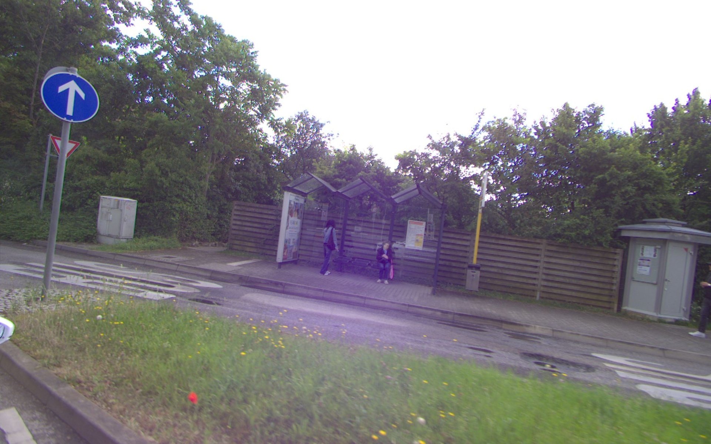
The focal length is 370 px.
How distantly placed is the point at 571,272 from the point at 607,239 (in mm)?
1340

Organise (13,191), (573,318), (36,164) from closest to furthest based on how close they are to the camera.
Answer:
(573,318), (13,191), (36,164)

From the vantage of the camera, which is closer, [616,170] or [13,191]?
[616,170]

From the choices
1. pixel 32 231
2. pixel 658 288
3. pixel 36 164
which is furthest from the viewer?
pixel 36 164

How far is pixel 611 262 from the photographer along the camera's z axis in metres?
10.7

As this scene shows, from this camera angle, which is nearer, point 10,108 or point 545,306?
point 545,306

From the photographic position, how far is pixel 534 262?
11077 millimetres

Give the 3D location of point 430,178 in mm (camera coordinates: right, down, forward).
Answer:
(2512, -1755, 12479)

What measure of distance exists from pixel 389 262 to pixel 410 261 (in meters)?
1.21

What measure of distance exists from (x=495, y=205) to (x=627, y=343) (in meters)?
4.96

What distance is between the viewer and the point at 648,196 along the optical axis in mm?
10638

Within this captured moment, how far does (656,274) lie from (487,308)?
5.37 m

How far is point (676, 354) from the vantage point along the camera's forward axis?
7.11m

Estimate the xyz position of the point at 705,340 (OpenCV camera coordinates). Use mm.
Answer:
(7955, 2386, 8339)

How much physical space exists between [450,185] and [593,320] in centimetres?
499

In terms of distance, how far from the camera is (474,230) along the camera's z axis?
11.4 m

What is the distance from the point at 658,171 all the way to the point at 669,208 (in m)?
1.32

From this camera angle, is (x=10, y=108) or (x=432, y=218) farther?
(x=10, y=108)

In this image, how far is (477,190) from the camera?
12308mm

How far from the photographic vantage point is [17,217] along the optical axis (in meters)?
11.2

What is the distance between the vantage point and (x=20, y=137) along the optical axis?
50.5 feet

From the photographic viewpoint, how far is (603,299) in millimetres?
10695

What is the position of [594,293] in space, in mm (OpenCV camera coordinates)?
(6992, 1736, 10770)
